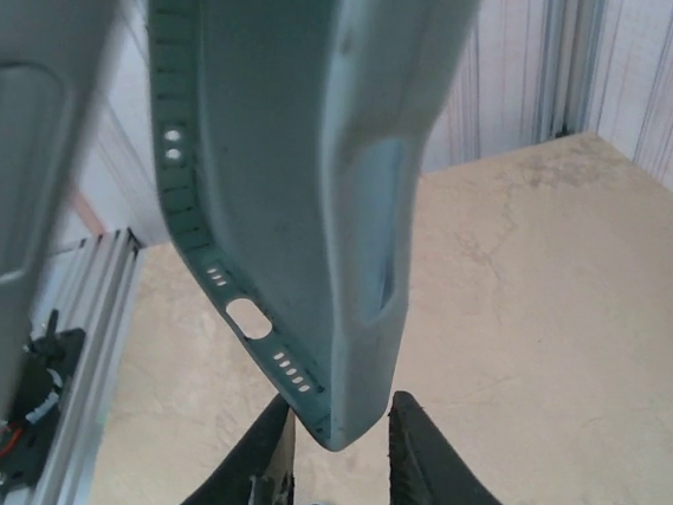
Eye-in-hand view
distance between the surface at 95,273 and the surface at 502,494 (meters): 0.614
the surface at 11,446 z-depth (meters): 0.479
measured distance the surface at 130,59 to the surface at 71,240 (meters): 0.332
proximity winner the surface at 95,273 vs the surface at 121,471: surface at 121,471
the surface at 71,240 z distance from camera (meters): 0.775
the surface at 502,494 camera distance (meters): 0.360
